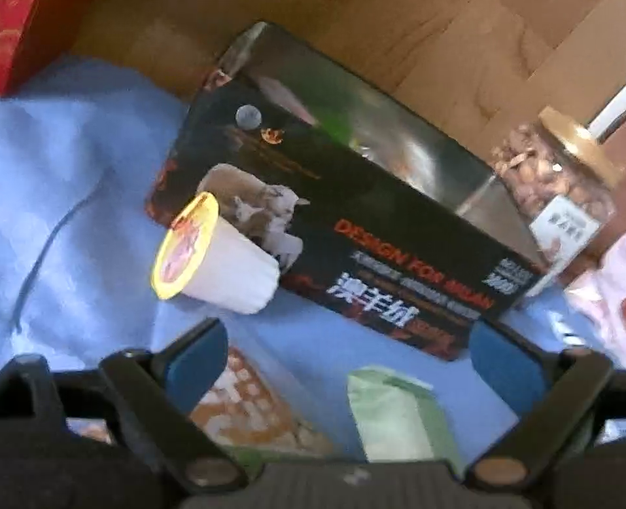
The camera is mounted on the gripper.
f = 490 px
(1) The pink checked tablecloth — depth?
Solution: can't see any pink checked tablecloth
